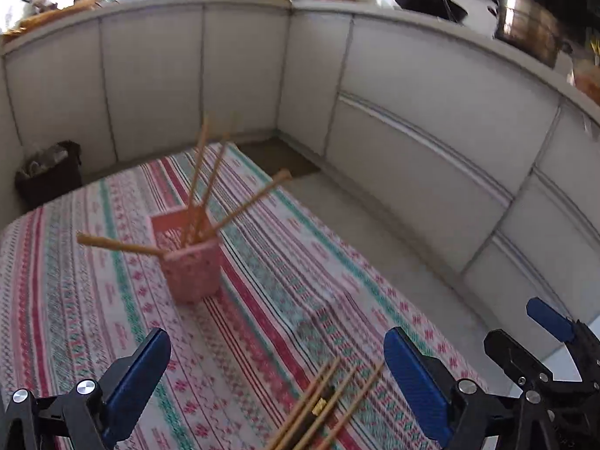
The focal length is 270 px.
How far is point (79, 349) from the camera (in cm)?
26.1
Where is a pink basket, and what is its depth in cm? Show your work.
Location: (192, 269)
Edges: (159, 264), (220, 245)
Size in pixels = √((220 − 159)² + (264 − 245)²) = 64 px
Actual size ≈ 6.7 cm
Distance = focal length × actual size ÷ size in pixels = 270 × 6.7 ÷ 64 = 28.3 cm
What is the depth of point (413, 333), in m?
0.33
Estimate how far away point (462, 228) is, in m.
0.67
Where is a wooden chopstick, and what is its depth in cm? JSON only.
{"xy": [82, 238], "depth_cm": 14.5}
